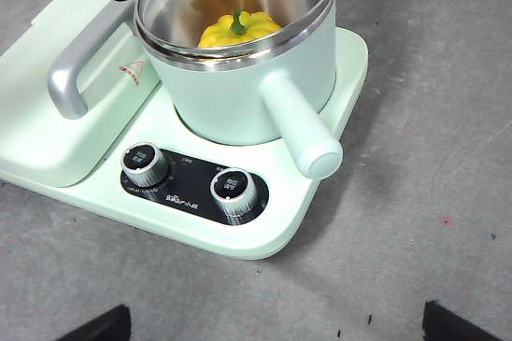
Where does the pumpkin at (236, 29) sit, left or right, with respect to the gripper?
A) left B) right
-> A) left
How much up or down, in gripper terms, separates the jaws' aim from the steamer at (241, 87)?
A) down by 4.9cm B) up by 4.9cm
-> B) up by 4.9cm
gripper pushed 10cm where it points... still short of the steamer at (241, 87)?
A) Yes B) No
-> A) Yes
